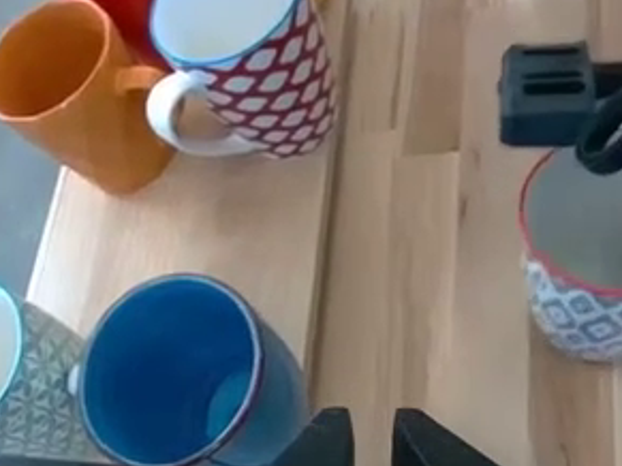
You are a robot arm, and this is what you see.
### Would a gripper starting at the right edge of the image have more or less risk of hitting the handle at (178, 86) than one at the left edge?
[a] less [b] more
[a]

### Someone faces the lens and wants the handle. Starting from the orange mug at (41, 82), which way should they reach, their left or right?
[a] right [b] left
[b]

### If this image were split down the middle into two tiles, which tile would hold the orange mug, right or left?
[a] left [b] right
[a]

